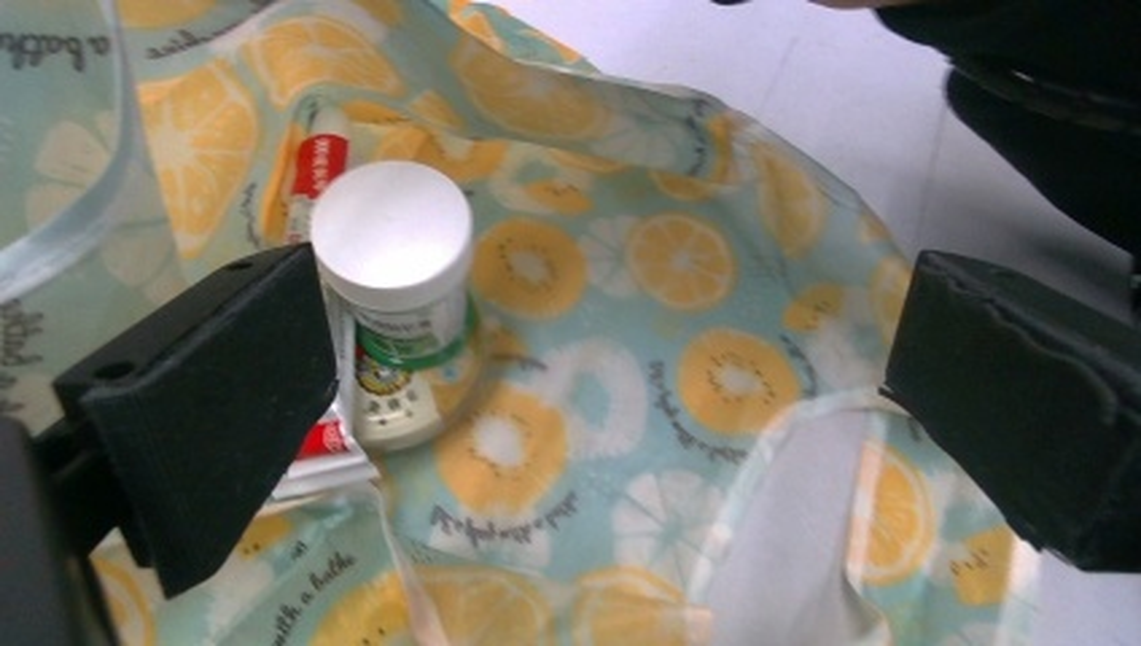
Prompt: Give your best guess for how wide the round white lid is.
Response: 4.0 cm.

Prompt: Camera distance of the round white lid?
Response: 15.1 cm.

